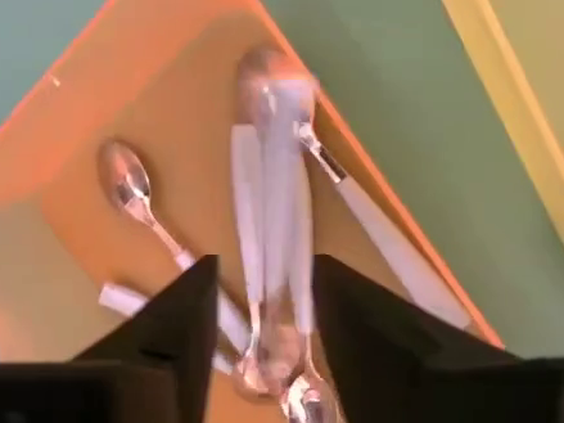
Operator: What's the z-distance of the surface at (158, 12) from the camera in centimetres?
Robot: ~17.4cm
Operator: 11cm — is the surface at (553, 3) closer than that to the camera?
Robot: no
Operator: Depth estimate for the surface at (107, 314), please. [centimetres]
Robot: ~23.7cm
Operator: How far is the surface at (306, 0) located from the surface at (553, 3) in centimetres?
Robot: ~9.0cm
